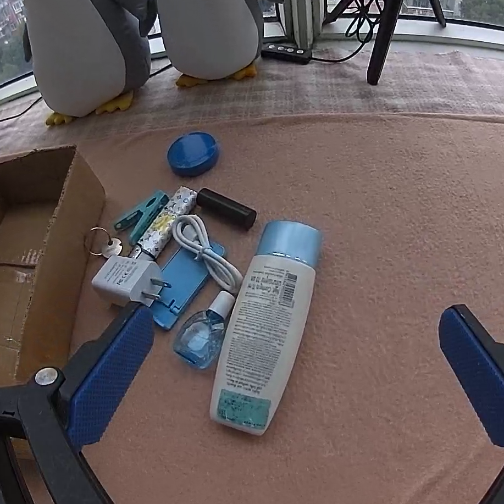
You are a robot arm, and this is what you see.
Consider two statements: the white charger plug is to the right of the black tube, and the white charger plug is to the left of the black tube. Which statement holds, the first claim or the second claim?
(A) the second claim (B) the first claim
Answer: A
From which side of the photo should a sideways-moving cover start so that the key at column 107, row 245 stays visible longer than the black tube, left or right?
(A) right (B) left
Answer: A
